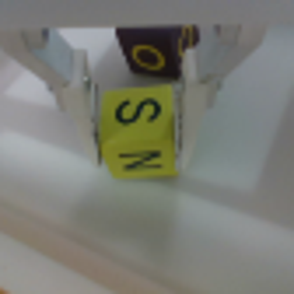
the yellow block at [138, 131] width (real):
31 mm
